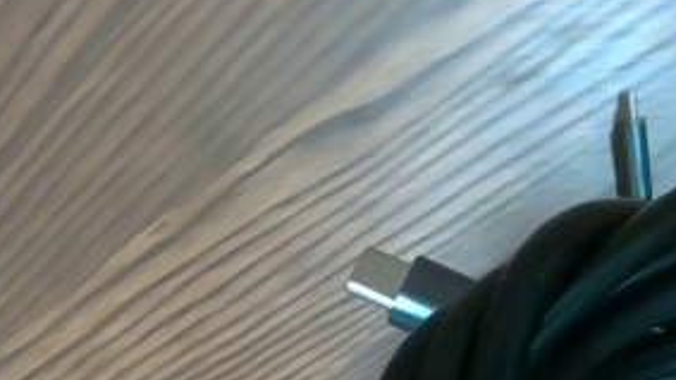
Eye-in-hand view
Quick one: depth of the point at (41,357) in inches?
10.7
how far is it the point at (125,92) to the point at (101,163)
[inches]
1.0
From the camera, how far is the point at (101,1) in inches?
10.6
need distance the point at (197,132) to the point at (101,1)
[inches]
2.1
